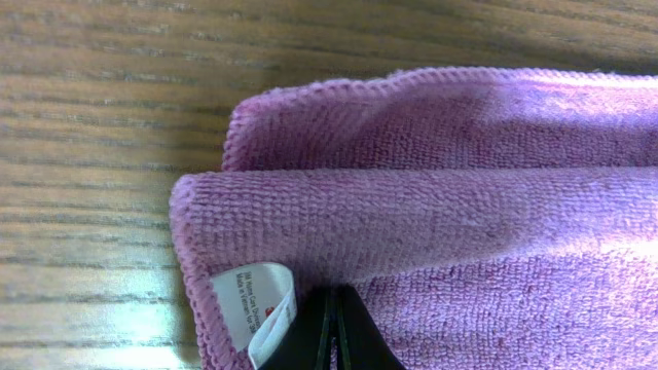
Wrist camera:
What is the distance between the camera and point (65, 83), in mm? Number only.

80

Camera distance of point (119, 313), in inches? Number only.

3.5

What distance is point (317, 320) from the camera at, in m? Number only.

0.071

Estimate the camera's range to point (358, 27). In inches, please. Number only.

3.5

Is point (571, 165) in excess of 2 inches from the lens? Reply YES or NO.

YES

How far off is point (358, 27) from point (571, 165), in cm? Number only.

7.5

